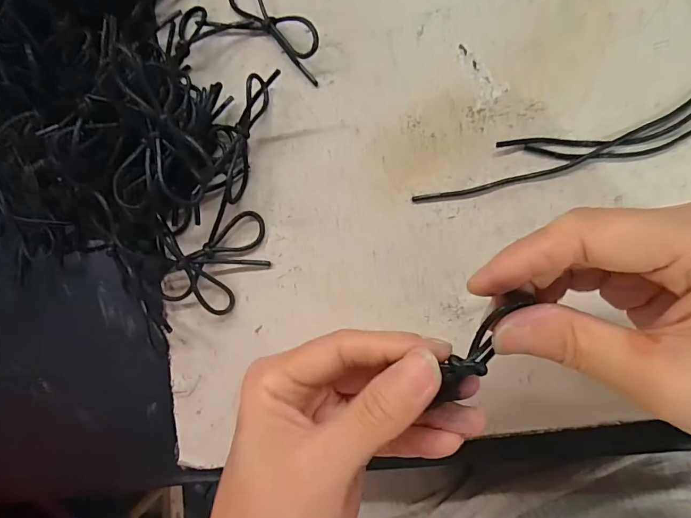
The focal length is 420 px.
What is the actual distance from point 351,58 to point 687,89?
18.1 centimetres

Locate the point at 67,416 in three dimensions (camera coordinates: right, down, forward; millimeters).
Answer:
(-185, 105, 280)

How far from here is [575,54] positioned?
23.0cm

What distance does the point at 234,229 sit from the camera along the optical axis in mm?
245

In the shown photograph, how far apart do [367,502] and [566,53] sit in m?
0.342

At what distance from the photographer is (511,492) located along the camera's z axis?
12.51 inches

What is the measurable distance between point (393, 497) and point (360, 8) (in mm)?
350

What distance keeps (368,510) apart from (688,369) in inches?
11.05

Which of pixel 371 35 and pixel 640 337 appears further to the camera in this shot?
pixel 371 35

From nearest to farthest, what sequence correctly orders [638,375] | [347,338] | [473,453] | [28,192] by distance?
[638,375], [347,338], [28,192], [473,453]

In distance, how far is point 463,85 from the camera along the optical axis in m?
0.235

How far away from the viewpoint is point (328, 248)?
0.239m

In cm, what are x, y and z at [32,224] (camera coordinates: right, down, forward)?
(-20.4, -2.2, 27.9)

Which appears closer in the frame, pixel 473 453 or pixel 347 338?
pixel 347 338

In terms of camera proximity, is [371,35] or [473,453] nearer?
[371,35]

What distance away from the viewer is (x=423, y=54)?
241mm

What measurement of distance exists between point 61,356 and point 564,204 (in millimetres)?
330

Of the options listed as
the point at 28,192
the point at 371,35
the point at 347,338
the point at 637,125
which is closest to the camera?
the point at 347,338

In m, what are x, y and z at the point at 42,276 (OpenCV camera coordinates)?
(-0.203, 0.012, 0.286)

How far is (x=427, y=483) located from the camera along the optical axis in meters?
0.336

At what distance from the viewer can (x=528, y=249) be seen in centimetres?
13.6

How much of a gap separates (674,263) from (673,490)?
0.993ft

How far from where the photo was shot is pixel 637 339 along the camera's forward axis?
0.428 ft
